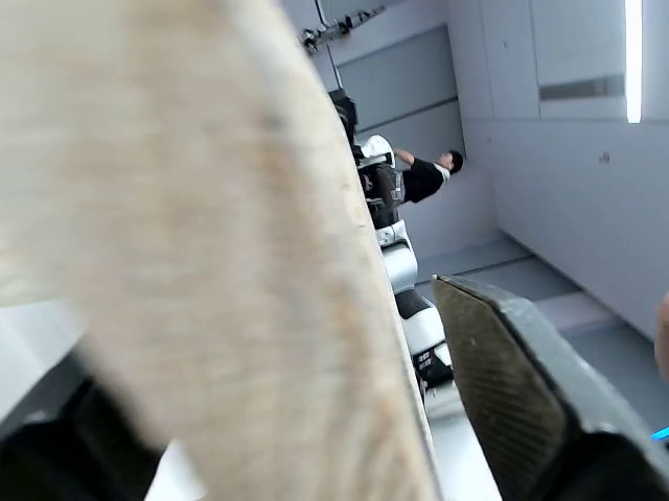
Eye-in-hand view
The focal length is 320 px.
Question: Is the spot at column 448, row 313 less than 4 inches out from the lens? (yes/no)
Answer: yes

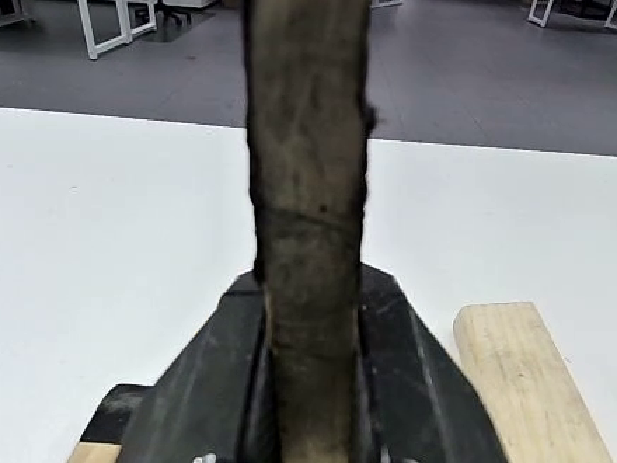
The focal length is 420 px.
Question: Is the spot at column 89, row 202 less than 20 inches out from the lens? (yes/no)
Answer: yes

